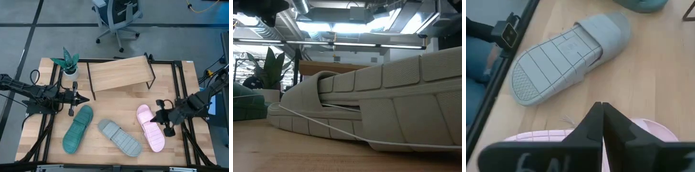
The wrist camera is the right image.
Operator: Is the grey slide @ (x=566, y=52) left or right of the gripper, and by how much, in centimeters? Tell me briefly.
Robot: The off-center distance of the grey slide @ (x=566, y=52) from the gripper centerline is 5.5 cm left.
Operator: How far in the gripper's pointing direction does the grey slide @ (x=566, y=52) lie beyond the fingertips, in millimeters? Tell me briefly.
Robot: The approach-axis offset between the TCP and the grey slide @ (x=566, y=52) is 209 mm.
